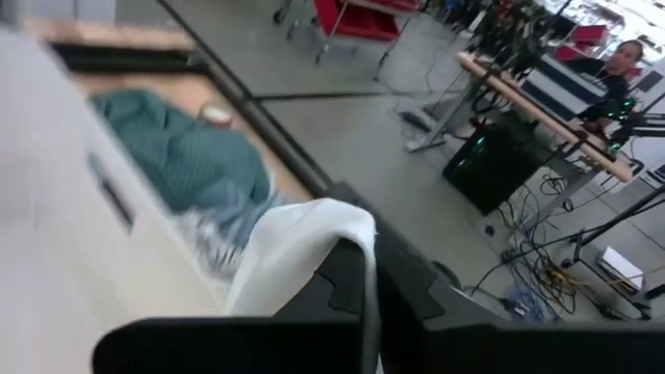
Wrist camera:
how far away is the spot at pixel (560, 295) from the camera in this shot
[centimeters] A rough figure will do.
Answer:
218 centimeters from the camera.
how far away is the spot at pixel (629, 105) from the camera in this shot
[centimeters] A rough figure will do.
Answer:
200 centimeters from the camera.
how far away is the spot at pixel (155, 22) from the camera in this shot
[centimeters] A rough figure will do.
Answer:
236 centimeters from the camera.
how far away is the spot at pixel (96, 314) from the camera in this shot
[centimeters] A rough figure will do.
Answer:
32 centimeters from the camera.
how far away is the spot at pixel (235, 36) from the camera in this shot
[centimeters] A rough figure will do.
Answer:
275 centimeters from the camera.
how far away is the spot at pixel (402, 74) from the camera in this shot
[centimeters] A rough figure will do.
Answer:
406 centimeters from the camera.
